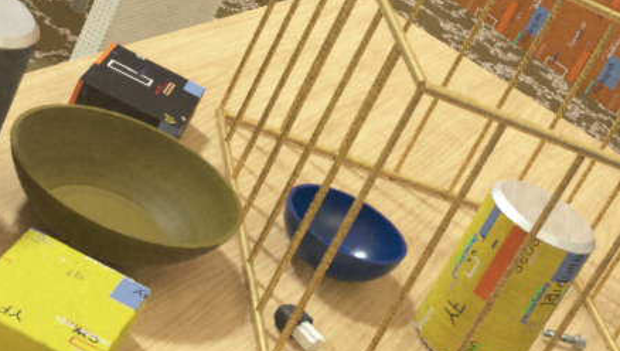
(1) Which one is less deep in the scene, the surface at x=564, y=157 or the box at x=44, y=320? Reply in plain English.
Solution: The box at x=44, y=320 sits closer.
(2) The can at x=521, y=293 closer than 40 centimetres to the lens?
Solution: no
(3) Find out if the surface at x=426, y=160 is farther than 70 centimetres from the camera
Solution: yes
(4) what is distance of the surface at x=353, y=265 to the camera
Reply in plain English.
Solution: Roughly 83.4 centimetres from the viewpoint.
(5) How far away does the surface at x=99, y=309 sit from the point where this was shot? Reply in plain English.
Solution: The camera is 66.7 centimetres from the surface at x=99, y=309.
